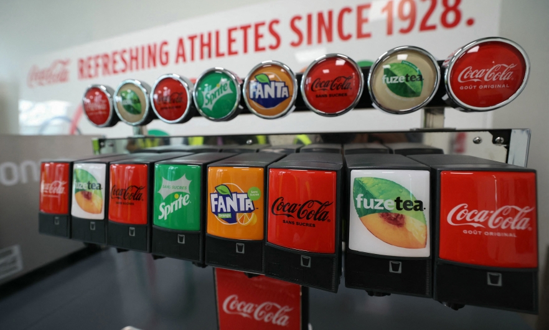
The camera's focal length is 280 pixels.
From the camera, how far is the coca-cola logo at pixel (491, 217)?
about 19.7 centimetres
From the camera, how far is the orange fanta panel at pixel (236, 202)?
about 25.5 centimetres
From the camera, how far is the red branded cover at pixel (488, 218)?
about 19.8 centimetres
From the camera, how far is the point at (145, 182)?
about 29.5 centimetres
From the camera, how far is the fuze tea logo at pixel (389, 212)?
about 21.7 centimetres
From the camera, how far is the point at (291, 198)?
about 23.1 centimetres
